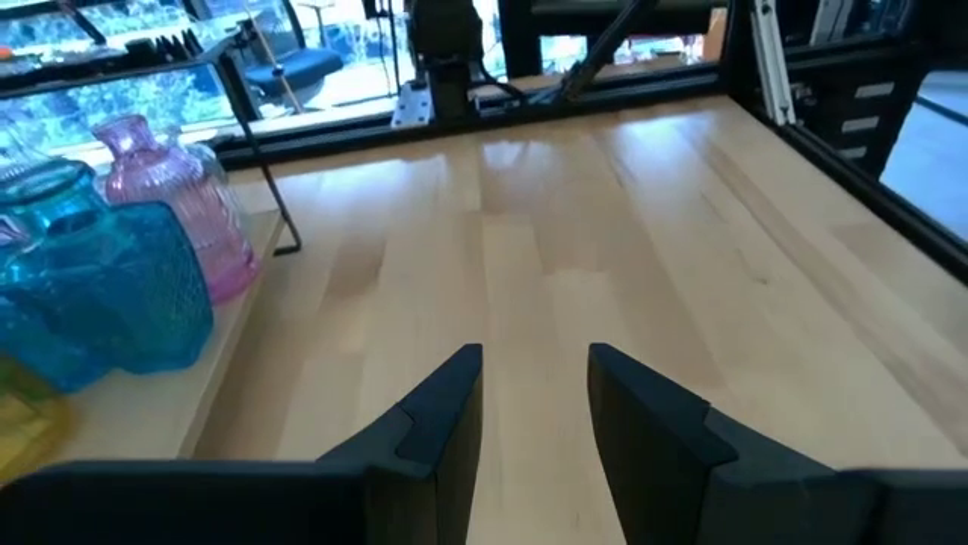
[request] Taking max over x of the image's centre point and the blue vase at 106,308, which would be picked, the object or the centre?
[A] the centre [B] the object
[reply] A
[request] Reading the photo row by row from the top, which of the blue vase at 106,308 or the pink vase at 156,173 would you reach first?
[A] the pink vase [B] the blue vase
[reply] A
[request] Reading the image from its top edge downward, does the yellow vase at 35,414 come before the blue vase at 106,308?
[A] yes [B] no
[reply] B
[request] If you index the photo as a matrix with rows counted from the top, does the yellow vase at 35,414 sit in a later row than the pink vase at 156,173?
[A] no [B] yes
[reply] B
